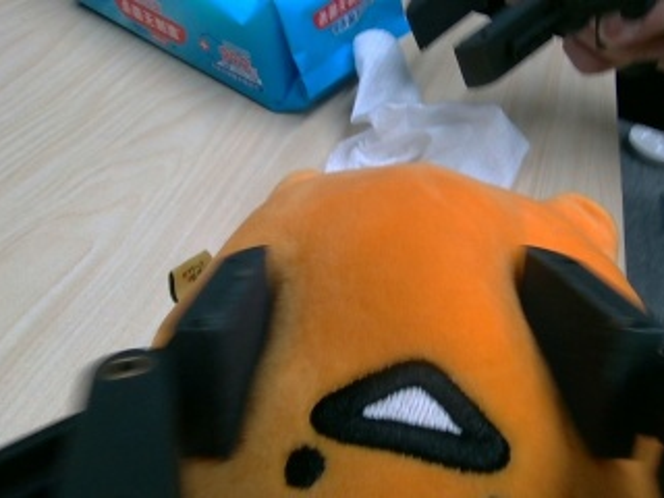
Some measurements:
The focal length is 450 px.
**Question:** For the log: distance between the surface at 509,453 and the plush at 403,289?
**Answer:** 3.4 centimetres

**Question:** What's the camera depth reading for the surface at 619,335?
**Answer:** 6.5 centimetres

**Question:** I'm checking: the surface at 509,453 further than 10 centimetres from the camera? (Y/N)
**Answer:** N

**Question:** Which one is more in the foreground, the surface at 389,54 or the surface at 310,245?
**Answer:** The surface at 310,245

